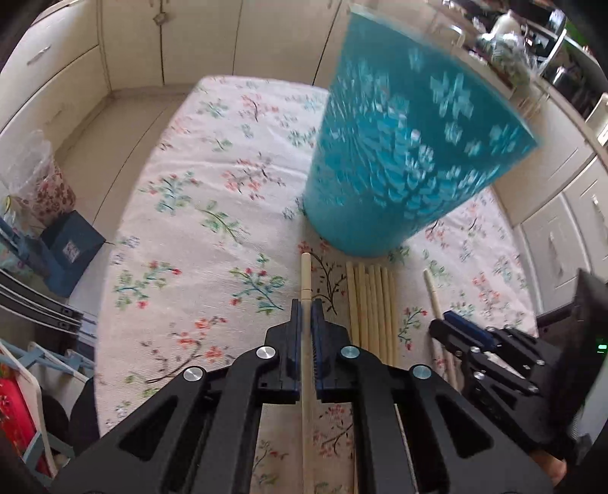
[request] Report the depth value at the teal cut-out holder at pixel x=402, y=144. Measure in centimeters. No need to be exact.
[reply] 9 centimetres
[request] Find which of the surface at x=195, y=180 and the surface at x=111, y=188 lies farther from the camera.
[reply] the surface at x=111, y=188
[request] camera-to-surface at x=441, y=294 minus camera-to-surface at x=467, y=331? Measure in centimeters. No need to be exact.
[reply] 4 centimetres
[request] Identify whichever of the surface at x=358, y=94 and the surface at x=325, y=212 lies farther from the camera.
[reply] the surface at x=325, y=212
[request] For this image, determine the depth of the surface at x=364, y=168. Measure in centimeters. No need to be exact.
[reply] 11 centimetres
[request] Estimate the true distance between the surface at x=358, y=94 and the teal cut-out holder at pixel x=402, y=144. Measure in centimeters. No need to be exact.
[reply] 3 centimetres
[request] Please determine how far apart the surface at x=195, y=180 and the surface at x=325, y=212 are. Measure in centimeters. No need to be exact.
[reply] 12 centimetres
